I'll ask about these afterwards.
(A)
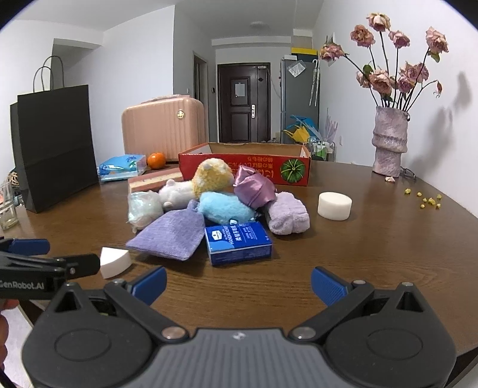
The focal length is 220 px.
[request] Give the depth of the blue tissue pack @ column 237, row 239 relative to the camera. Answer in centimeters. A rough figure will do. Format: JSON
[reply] {"answer_cm": 26}
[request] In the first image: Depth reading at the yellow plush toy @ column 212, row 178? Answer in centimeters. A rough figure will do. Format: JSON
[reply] {"answer_cm": 34}
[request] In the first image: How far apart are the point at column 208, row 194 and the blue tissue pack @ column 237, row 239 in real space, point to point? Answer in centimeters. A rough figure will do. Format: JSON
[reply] {"answer_cm": 11}
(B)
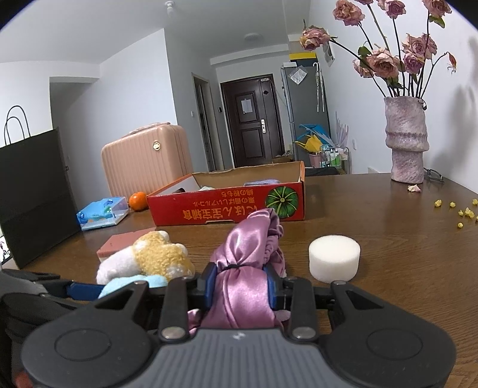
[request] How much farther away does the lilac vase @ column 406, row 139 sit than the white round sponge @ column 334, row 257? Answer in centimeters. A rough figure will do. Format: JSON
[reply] {"answer_cm": 22}
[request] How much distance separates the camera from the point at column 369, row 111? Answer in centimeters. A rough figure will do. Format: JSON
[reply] {"answer_cm": 117}
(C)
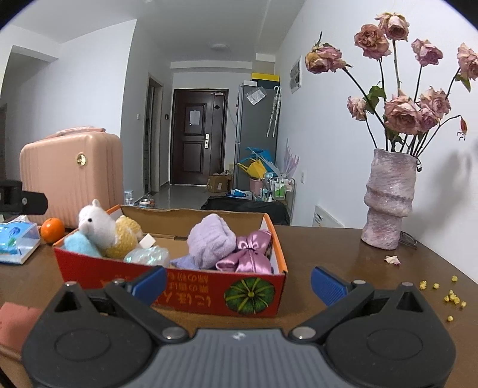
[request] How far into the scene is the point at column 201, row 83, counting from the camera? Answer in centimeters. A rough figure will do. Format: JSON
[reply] {"answer_cm": 406}
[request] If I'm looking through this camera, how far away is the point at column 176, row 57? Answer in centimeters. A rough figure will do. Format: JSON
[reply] {"answer_cm": 343}
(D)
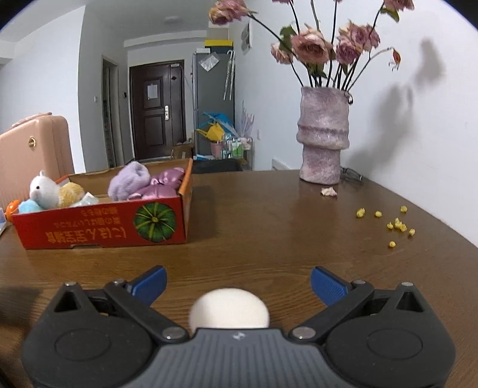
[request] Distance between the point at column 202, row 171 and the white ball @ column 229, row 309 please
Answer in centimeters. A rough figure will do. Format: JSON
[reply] {"answer_cm": 114}
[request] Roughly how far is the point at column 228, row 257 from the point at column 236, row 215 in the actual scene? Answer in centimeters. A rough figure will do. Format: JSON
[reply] {"answer_cm": 11}
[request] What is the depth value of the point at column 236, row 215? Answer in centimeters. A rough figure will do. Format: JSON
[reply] {"answer_cm": 37}
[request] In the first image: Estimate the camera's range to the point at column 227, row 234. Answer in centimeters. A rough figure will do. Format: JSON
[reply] {"answer_cm": 27}
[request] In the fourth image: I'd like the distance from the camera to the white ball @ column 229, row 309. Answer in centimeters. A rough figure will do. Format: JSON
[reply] {"answer_cm": 16}
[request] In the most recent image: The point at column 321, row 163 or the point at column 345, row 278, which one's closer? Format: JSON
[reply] {"answer": "point at column 345, row 278"}
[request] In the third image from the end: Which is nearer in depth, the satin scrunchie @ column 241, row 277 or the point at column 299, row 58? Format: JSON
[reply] {"answer": "satin scrunchie @ column 241, row 277"}
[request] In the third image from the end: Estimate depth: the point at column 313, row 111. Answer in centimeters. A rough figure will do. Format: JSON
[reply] {"answer_cm": 271}
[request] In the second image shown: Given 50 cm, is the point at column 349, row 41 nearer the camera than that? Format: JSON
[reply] {"answer": false}
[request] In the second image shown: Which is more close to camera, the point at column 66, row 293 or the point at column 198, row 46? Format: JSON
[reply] {"answer": "point at column 66, row 293"}
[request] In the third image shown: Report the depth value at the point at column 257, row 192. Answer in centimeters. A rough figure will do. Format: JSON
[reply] {"answer_cm": 264}
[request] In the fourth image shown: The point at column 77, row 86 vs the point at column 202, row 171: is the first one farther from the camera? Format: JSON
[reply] {"answer": true}
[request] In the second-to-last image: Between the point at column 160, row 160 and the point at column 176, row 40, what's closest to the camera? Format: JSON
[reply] {"answer": "point at column 176, row 40"}
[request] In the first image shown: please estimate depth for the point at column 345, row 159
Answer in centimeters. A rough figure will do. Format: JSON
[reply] {"answer_cm": 175}
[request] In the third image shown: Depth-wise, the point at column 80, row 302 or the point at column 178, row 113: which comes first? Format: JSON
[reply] {"answer": "point at column 80, row 302"}
